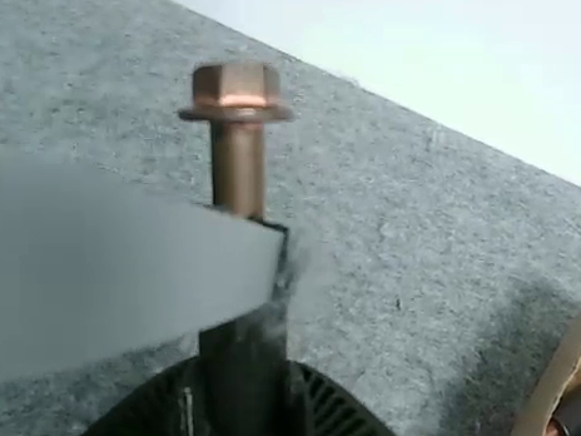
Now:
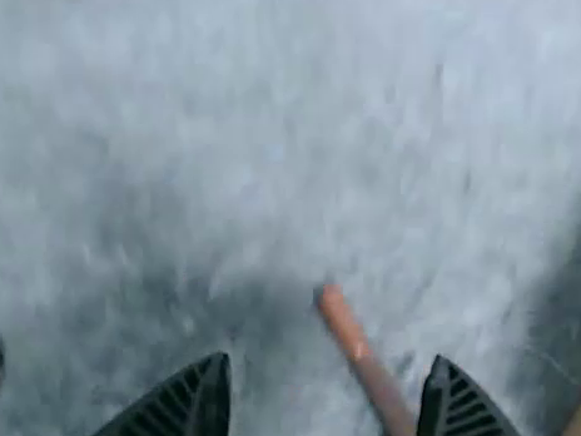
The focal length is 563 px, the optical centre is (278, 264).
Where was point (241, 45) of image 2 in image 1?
hidden
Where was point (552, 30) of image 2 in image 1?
[465, 213]
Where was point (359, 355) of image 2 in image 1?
hidden
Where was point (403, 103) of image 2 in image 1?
[350, 243]
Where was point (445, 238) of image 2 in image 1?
[377, 342]
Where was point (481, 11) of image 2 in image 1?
[412, 193]
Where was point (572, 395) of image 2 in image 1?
out of view
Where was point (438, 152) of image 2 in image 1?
[375, 280]
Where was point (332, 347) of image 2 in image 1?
hidden
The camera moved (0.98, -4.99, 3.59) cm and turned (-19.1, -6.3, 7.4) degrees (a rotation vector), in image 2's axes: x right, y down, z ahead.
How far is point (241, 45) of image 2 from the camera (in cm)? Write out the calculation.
Same point in image 1: hidden, so can't triangulate
Depth by eye: about 27.3 cm
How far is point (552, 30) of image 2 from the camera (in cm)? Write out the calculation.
Same point in image 1: (465, 213)
Lens distortion: small
With the camera's turn undone = (465, 213) rotated by (19.1, 6.3, -7.4) degrees = (538, -30)
Shift in y = -30 - 30 = -60 px
Pixels from centre = -30 - 264 = -294 px
Depth = (focal length * move down - pixels from centre * move ahead) / shift = (563 * (-4.99) - (-294) * 3.59) / (-60) = (-2809.37 - (-1055.46)) / (-60) = -1753.91 / (-60) = 29.2 cm
